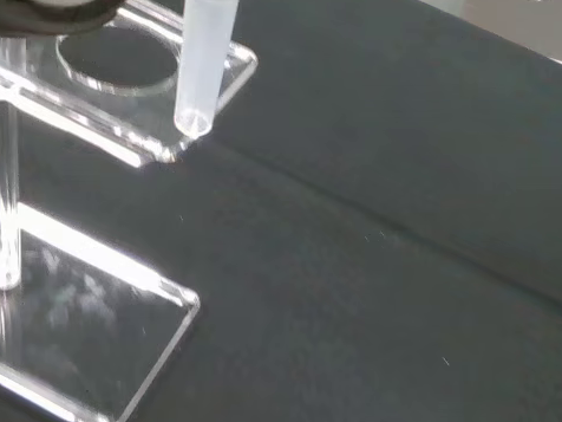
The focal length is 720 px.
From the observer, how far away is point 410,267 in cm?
50.0

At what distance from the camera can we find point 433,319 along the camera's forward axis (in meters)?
0.473

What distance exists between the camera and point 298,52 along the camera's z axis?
0.646 m

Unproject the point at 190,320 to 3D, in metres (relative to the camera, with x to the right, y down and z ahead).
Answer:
(-0.053, 0.065, 0.425)

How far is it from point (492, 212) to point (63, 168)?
322mm

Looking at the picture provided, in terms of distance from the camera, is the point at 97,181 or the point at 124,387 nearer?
the point at 124,387

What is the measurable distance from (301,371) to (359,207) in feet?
0.499

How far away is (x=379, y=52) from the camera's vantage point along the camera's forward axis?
2.234 feet

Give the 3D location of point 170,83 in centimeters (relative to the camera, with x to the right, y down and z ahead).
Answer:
(-4.1, -4.8, 27.2)

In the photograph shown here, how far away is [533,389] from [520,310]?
0.062 metres

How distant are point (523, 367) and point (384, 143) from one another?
21.1cm

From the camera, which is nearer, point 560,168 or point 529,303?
point 529,303

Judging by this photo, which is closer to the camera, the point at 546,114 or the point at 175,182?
the point at 175,182

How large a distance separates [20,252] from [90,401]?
0.105 metres

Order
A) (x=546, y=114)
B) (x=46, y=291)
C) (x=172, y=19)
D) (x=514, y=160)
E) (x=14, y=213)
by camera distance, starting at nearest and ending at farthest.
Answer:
1. (x=172, y=19)
2. (x=14, y=213)
3. (x=46, y=291)
4. (x=514, y=160)
5. (x=546, y=114)

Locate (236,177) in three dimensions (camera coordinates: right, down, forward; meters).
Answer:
(-0.032, -0.024, 0.518)

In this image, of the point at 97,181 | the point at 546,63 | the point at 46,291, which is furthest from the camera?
the point at 546,63

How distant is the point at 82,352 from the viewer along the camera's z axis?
39.3 cm

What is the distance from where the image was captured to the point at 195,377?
1.316ft

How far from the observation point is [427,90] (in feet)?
2.160

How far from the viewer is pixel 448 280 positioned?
0.501 metres

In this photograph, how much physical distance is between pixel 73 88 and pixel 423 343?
0.289m

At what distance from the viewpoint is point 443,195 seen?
561mm
